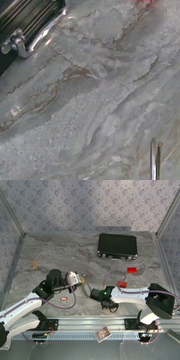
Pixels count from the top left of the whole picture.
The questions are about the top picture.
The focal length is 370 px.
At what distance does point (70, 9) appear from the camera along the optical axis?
49.2 centimetres

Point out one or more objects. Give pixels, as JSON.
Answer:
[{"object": "keyring", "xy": [154, 174]}]

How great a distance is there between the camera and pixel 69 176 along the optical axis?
32.9cm

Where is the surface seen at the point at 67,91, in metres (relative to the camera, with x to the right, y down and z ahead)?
(-0.023, 0.002, 0.396)

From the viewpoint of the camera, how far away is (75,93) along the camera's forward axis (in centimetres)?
39.0

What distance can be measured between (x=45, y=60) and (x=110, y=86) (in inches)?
3.95

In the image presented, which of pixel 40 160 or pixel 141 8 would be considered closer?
pixel 40 160

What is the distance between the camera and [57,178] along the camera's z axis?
33.3 cm

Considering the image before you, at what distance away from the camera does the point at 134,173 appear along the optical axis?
12.14 inches

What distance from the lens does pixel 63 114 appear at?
0.379 meters

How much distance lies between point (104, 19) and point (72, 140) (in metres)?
0.172

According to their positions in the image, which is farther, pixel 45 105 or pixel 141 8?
pixel 141 8

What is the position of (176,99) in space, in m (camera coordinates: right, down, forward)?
(0.082, 0.009, 0.341)

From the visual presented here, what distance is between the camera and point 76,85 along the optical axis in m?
0.398

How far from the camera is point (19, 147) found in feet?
1.212

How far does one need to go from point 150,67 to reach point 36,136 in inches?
5.24

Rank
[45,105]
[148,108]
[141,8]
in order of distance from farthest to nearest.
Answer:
[141,8]
[45,105]
[148,108]
